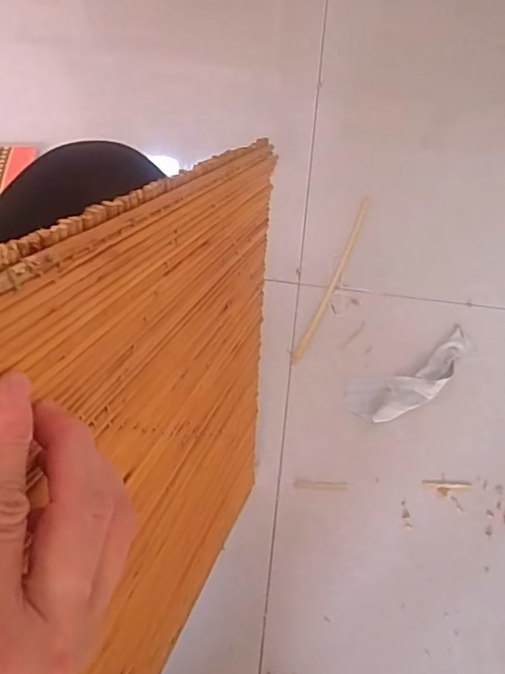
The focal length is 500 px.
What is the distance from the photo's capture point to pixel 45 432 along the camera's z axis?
175mm

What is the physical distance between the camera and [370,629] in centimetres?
58.9

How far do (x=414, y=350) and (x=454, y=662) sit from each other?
15.16 inches

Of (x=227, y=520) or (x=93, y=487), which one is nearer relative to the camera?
(x=93, y=487)

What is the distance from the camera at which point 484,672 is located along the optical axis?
574mm

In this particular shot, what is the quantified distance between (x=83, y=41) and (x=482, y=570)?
2284mm

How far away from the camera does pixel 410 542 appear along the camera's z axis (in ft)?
2.06

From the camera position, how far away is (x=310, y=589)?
0.61m

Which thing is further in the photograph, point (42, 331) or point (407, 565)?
point (407, 565)

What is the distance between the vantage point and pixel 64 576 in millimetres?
152

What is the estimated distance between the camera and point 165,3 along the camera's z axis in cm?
186.2

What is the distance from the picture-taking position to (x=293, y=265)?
0.79 meters

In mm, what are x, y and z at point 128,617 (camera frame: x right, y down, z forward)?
(-87, 197, 349)

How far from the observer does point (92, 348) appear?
22.3 cm

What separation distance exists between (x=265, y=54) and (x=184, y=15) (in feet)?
1.10

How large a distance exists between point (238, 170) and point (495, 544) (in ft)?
1.83

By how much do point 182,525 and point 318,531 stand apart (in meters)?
0.27

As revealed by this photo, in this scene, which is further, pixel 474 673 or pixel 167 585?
pixel 474 673

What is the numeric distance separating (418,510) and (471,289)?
0.35 metres

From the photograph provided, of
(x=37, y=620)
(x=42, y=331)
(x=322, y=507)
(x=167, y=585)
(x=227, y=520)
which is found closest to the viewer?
(x=37, y=620)

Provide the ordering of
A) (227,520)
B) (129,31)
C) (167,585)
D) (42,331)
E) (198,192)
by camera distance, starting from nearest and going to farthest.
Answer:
(42,331)
(198,192)
(167,585)
(227,520)
(129,31)

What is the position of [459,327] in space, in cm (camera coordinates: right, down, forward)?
(30.9, -1.5, 74.7)

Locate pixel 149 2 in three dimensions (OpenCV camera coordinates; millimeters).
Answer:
(-387, -1254, 1871)
